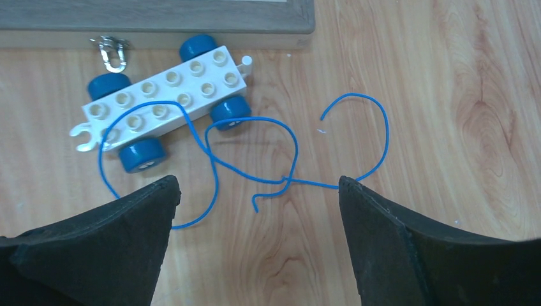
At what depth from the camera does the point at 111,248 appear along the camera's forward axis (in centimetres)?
8.5

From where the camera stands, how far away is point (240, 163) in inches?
7.75

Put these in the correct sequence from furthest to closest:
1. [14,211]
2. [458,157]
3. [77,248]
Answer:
[458,157] > [14,211] > [77,248]

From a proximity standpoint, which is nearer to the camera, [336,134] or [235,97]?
[235,97]

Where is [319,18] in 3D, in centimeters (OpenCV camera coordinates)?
(4.2, -10.8, 22.1)

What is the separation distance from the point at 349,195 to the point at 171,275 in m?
0.131

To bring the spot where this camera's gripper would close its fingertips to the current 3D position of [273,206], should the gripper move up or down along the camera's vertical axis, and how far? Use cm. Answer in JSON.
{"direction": "down", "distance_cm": 2.1}

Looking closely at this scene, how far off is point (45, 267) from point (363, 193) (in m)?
0.104

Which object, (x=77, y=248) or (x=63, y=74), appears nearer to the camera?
(x=77, y=248)

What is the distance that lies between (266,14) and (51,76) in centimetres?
15.7

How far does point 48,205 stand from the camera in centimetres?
17.9

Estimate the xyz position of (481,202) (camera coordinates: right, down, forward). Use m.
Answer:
(0.168, 0.040, 0.213)

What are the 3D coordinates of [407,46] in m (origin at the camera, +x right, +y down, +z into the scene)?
(0.117, -0.088, 0.226)

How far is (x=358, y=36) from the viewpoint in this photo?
222 millimetres

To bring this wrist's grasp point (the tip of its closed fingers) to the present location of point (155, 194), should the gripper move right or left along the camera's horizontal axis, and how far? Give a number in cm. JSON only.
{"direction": "left", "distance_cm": 4.2}

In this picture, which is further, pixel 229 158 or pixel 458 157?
pixel 458 157

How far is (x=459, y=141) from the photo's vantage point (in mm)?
219

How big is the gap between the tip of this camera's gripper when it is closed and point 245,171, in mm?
48

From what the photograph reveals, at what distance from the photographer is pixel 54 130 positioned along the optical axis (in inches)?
7.31

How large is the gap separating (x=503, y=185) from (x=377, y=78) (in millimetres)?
133

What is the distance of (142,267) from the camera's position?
0.105 metres

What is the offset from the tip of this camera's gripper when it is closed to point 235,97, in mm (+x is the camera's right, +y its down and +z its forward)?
(-15, -53, 28)

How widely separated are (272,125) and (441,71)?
0.151 meters

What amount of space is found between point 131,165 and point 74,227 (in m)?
0.094

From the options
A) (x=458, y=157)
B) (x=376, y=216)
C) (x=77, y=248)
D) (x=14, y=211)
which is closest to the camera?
(x=77, y=248)

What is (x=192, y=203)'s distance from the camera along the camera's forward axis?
189mm

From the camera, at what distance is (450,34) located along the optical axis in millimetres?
232
